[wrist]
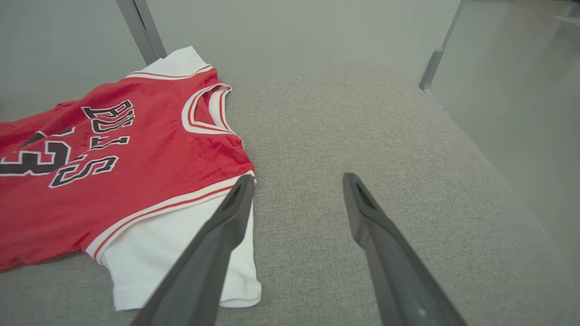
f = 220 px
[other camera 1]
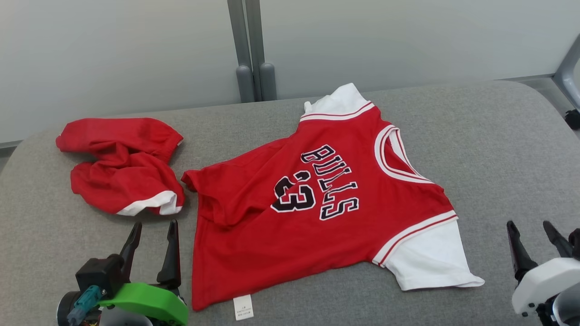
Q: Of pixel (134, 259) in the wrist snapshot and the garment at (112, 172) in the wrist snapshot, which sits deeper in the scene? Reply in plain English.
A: The garment at (112, 172) in the wrist snapshot, it's more distant.
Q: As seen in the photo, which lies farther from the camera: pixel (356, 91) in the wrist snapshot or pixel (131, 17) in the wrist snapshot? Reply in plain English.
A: I'd go with pixel (131, 17) in the wrist snapshot.
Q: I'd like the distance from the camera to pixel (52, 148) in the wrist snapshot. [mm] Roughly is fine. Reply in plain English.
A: About 256 mm.
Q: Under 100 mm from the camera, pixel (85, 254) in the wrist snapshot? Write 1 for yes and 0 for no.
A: 0
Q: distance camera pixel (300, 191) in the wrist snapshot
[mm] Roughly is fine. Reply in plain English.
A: Estimated at 240 mm.
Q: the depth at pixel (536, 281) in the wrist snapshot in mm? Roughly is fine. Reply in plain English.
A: 187 mm from the camera.
